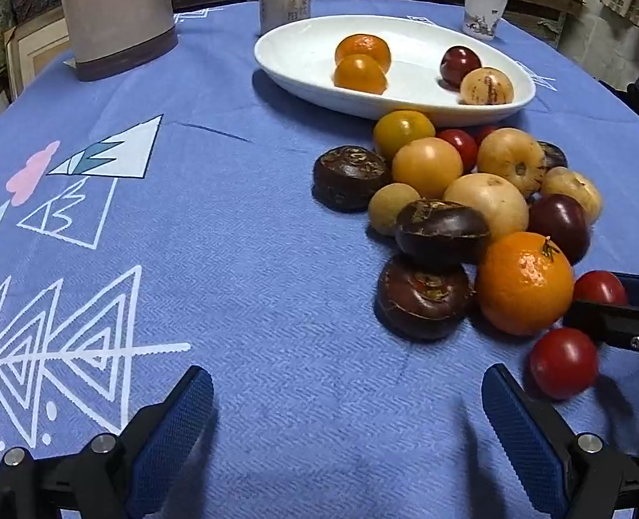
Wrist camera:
- What distance separates point (610, 38) from the camera?
- That's 0.991 meters.
- checking depth order, point (304, 140) or point (73, 94) nearer the camera?
- Point (304, 140) is nearer.
- Distance of point (73, 94) relative to point (304, 140)?
- ~0.341 meters
- Tell me the distance between the camera and point (193, 14).
- Looks like 0.496 meters.
